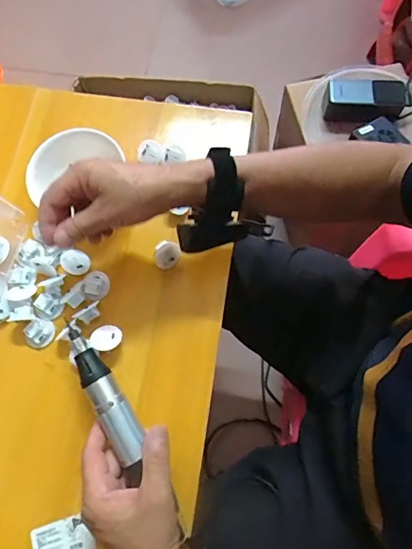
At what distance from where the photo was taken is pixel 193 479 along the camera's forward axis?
18.13 inches

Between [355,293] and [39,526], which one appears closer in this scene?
[39,526]

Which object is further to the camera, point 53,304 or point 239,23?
point 239,23

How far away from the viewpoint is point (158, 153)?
21.18 inches

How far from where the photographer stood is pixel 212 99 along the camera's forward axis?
973mm

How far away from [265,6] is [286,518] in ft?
4.252

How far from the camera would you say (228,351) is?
93.7 centimetres

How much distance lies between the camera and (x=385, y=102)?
705 mm

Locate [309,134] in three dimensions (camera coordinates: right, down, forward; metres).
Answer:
(0.183, -0.246, 0.754)

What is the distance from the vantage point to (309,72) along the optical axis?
5.017 ft

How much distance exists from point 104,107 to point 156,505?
478 millimetres

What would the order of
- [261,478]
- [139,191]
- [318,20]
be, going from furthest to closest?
[318,20] > [261,478] > [139,191]

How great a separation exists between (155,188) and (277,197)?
4.79 inches

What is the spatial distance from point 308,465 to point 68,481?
26.3 cm

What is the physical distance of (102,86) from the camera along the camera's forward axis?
38.27 inches

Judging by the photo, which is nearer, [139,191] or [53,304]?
[139,191]

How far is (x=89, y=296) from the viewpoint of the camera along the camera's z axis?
497 millimetres

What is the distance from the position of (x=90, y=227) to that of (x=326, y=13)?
1242 millimetres

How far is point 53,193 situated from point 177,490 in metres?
0.316

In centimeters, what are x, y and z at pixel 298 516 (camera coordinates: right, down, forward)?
(9.8, 25.6, 48.6)

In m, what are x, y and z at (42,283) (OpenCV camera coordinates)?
(-0.185, 0.010, 0.498)

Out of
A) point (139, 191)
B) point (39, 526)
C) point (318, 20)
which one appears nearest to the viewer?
point (139, 191)

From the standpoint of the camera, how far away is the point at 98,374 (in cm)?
43.1
